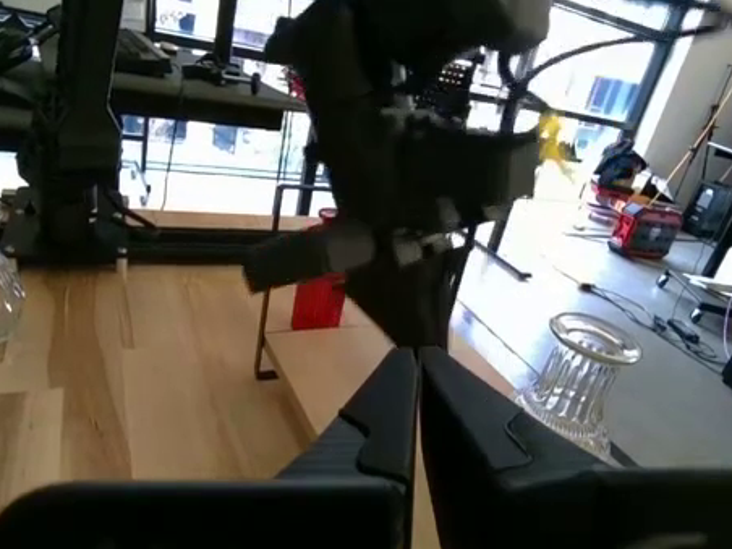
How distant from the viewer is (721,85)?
461.6cm

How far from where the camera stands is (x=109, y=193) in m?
0.625

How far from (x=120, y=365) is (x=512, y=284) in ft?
9.704

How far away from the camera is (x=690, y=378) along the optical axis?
257.3cm

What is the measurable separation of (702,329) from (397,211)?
138.12 inches

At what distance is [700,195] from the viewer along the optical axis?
506.8 cm

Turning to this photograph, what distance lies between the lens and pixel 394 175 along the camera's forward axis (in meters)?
0.270

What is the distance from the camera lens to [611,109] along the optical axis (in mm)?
4743

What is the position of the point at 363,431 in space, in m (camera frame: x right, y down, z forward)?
(0.000, 0.020, 0.068)

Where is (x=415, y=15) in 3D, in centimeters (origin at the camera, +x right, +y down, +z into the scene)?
(2.2, -11.7, 23.7)

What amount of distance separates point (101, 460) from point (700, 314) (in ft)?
12.216

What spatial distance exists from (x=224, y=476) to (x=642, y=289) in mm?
3788

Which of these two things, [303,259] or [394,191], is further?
[394,191]

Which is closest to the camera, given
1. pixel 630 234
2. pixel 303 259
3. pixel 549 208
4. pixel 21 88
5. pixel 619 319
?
pixel 303 259

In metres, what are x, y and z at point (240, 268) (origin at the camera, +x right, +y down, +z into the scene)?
(-0.160, -0.008, 0.675)

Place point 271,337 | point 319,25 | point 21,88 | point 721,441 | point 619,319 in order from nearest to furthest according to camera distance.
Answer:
1. point 319,25
2. point 271,337
3. point 21,88
4. point 721,441
5. point 619,319

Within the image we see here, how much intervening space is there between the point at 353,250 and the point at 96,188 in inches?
18.75

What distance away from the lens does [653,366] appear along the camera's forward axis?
2.593 metres

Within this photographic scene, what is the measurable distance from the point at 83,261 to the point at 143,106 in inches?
17.35

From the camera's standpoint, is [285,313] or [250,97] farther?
[250,97]

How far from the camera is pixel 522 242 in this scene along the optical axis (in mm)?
3946

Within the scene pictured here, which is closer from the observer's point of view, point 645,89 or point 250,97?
point 250,97

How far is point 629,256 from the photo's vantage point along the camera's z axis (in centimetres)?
416.2
